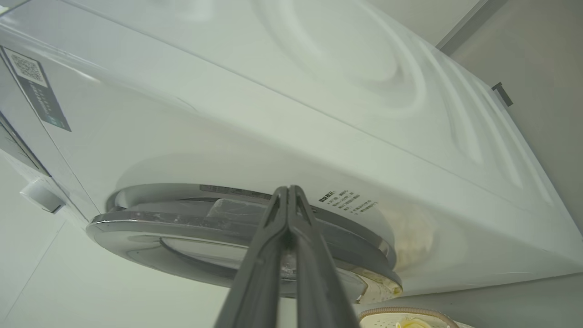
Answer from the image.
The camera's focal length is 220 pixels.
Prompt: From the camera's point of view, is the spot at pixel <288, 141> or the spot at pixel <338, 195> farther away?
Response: spot at pixel <338, 195>

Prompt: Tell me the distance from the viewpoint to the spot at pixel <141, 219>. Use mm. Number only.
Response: 178

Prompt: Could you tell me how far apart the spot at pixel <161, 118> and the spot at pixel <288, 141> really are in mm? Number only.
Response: 85

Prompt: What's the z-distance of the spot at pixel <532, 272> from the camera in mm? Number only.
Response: 318

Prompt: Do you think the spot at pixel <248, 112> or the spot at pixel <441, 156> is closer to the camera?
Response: spot at pixel <248, 112>

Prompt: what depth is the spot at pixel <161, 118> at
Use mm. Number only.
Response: 147

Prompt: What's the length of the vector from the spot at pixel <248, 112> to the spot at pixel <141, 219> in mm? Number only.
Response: 123

